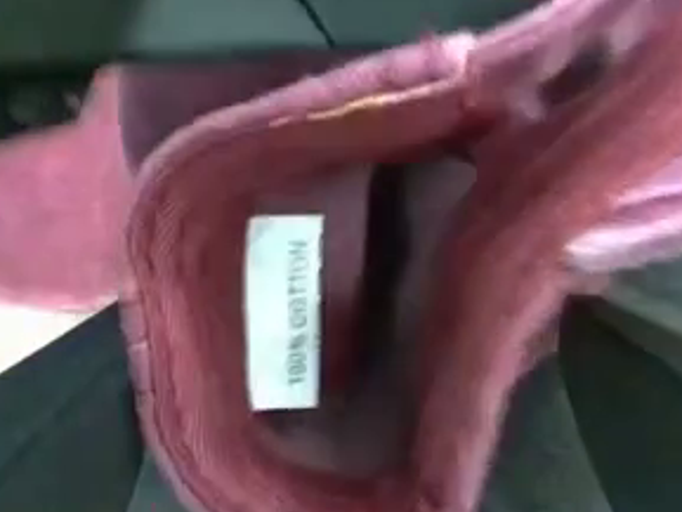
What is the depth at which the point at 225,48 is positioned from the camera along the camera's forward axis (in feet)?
0.282

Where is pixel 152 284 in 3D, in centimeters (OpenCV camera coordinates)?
(-2.3, 0.3, 9.3)

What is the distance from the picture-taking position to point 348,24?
8.9 cm

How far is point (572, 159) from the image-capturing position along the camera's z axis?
0.089m

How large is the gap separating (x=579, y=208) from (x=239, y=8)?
44 millimetres

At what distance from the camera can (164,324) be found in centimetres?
9.5

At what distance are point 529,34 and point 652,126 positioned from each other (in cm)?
1.7

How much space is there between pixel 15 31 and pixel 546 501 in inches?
5.98

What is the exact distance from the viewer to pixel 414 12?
0.091 metres

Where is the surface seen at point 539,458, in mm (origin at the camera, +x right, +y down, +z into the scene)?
(45, 46, 181)

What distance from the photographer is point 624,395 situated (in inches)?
3.65

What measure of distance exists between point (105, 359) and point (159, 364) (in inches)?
0.40

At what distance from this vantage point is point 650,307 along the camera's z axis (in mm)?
176

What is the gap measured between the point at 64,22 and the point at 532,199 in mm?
56

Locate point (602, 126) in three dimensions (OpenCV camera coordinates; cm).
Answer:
(2.9, -1.5, 8.7)

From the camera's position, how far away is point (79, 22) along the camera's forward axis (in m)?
0.079

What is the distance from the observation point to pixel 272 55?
0.088 meters

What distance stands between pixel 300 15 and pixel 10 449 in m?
0.055
